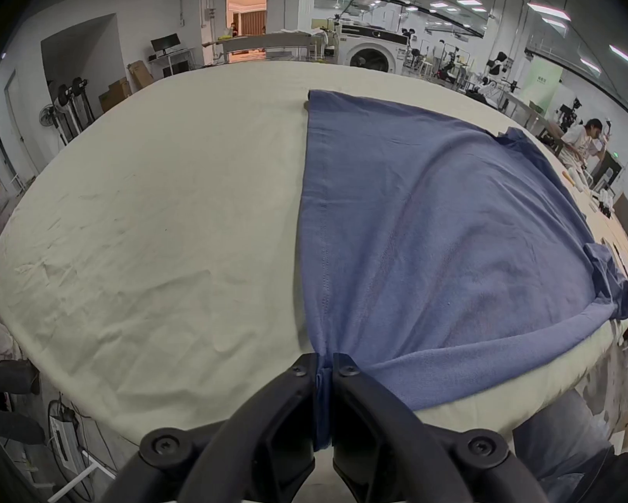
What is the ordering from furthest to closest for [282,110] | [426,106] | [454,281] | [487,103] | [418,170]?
[487,103]
[426,106]
[282,110]
[418,170]
[454,281]

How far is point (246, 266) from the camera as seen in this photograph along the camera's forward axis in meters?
0.16

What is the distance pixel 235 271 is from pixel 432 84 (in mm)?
1146

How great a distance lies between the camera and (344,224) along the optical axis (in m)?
0.19

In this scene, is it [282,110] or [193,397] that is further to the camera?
[282,110]

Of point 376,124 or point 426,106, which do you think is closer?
point 376,124

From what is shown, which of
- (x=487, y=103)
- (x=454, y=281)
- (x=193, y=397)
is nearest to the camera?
(x=193, y=397)

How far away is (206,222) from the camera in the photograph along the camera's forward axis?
0.561ft

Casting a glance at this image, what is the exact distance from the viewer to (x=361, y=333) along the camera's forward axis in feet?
0.48

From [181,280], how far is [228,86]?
1.761 feet

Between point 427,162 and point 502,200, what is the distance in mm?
126

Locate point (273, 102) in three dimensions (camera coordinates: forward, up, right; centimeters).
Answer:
(33.6, 26.9, -7.6)

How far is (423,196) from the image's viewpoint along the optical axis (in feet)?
0.70

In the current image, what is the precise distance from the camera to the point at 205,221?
0.17 metres

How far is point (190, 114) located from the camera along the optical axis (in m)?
0.32

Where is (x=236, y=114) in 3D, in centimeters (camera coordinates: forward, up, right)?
(30.1, 22.3, -12.7)

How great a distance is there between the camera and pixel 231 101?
34.7cm

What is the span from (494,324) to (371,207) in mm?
168

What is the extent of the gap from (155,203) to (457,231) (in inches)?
12.01

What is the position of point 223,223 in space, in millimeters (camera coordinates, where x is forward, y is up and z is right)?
(171, 23, -74)

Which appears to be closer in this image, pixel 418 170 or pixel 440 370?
pixel 440 370

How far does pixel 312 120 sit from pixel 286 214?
0.18 m

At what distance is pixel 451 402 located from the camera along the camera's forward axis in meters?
0.13
